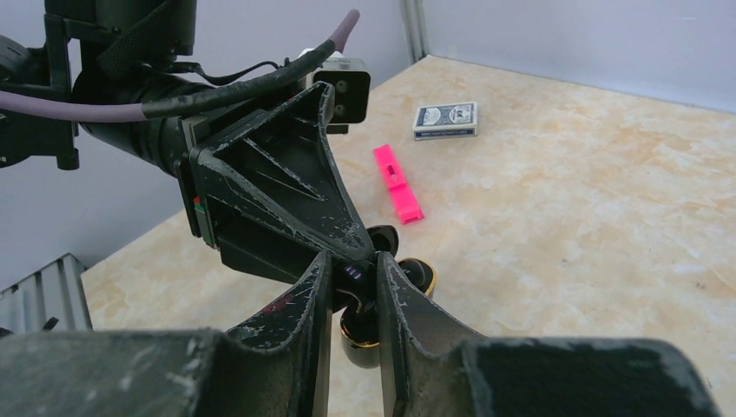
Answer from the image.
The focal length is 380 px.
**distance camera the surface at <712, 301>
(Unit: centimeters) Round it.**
Roughly 30 centimeters.

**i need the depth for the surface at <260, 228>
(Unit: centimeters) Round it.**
It's about 19 centimeters away.

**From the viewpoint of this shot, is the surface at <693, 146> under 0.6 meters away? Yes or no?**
yes

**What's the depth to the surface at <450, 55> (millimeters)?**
Estimated at 752 millimeters.

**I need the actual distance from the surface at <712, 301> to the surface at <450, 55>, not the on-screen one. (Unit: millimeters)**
Just about 607 millimeters.

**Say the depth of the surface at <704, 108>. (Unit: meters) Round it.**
Maybe 0.47 meters.

